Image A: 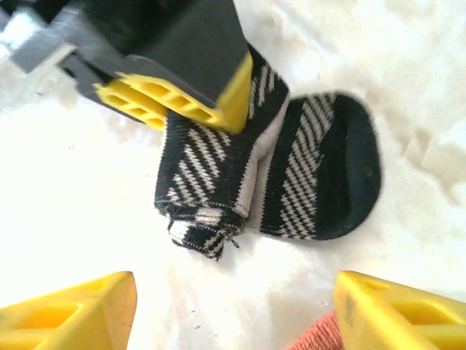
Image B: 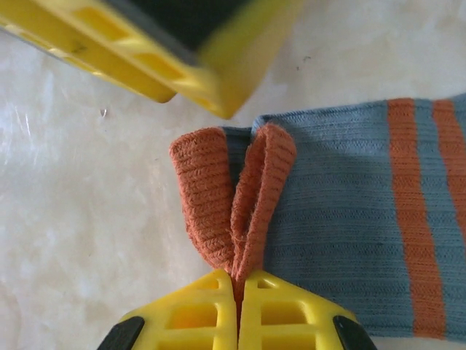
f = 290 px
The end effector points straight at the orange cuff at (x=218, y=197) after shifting 6 mm left and 23 mm up.
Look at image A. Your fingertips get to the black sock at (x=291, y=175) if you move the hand 31 mm right, 7 mm up and 70 mm forward.
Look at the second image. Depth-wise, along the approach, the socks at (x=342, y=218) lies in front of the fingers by 27 mm.
